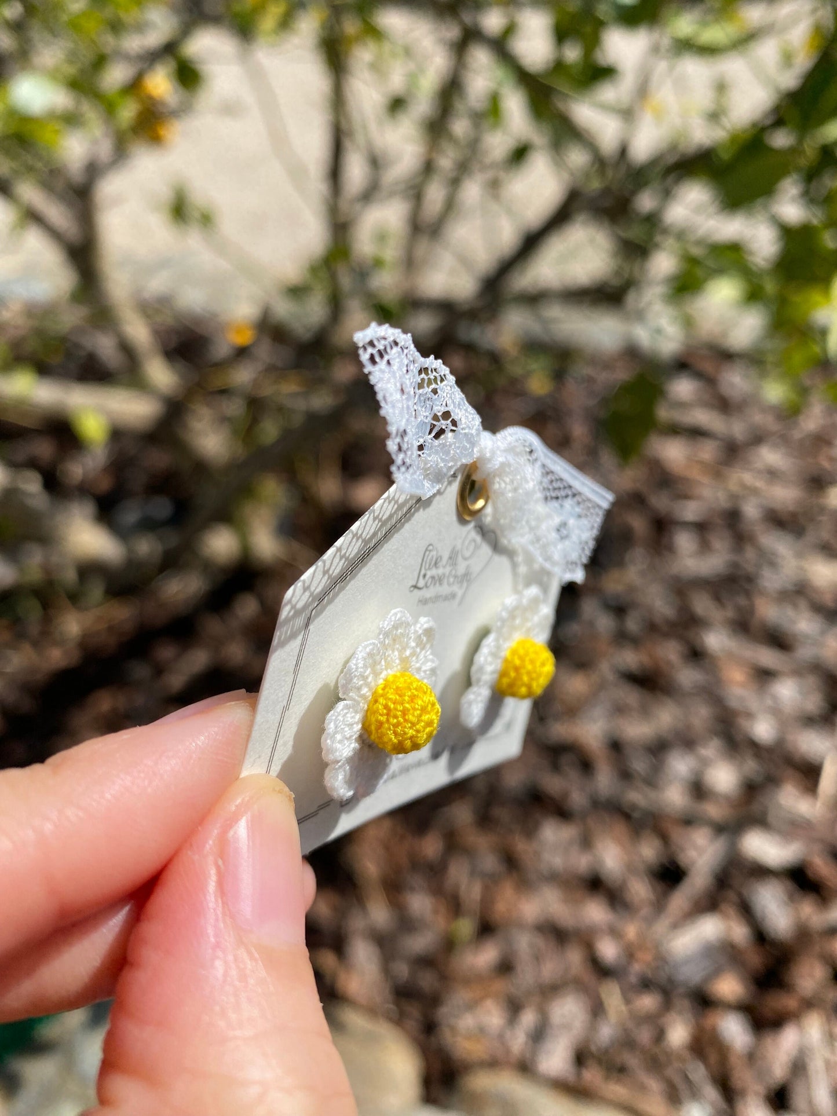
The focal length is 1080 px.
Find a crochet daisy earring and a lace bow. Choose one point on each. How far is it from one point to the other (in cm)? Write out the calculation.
Crochet daisy earring: at (380, 706), depth: about 12.5 cm
Lace bow: at (502, 458), depth: about 12.9 cm
Difference across the image: about 3.2 cm
Depth difference = 12.9 - 12.5 = 0.4 cm
Total distance = sqrt(difference across the image^2 + depth difference^2) = sqrt(3.2^2 + 0.4^2) = 3.2 cm
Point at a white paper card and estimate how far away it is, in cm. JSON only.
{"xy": [350, 617], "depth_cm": 12.4}
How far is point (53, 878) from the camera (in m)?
0.14
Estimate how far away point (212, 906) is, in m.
0.13
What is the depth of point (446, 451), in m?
0.12
